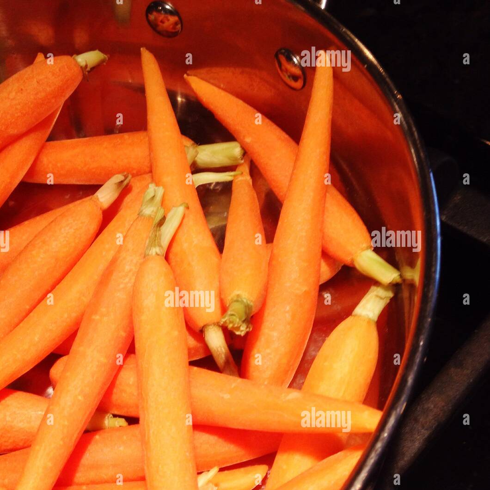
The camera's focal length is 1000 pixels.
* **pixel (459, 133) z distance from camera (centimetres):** 43.3
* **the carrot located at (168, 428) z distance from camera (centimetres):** 32.3
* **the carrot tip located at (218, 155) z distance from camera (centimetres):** 40.9
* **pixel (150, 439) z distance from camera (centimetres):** 32.5
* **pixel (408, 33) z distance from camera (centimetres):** 47.6
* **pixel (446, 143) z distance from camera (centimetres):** 43.9
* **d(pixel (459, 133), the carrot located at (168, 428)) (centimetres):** 20.2
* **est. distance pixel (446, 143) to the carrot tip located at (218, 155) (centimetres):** 10.5
